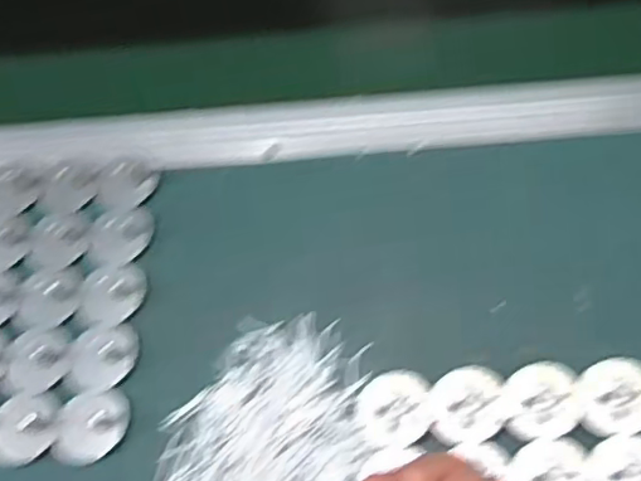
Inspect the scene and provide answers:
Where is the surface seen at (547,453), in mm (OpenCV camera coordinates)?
(134, 126, 418)

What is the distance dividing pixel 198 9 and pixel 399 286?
0.528 metres

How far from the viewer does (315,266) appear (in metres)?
0.531

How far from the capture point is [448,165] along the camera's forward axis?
54.9 centimetres

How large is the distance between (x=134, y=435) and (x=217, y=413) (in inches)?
2.25

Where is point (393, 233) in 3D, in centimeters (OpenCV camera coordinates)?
(5.6, -0.5, 54.6)

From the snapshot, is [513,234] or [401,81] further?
[401,81]

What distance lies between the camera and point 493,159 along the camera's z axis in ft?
1.800

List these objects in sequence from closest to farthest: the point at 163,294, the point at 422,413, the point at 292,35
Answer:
the point at 422,413
the point at 163,294
the point at 292,35

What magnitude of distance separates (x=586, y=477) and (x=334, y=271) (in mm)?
223

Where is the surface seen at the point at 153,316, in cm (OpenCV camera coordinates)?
(-11.4, 5.3, 51.8)

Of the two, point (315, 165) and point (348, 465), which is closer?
point (348, 465)

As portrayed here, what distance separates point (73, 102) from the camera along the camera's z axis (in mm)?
876

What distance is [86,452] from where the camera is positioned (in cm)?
47.9

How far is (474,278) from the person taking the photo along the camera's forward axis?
547 millimetres

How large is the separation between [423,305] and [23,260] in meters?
0.297

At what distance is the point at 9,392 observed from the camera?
20.19 inches

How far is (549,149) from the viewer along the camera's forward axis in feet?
1.782

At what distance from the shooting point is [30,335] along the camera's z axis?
20.59 inches

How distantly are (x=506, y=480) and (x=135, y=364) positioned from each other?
10.05 inches

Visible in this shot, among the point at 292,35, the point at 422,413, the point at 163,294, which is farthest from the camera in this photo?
the point at 292,35

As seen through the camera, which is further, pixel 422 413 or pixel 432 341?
pixel 432 341

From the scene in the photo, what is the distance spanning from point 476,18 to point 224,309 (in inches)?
26.45
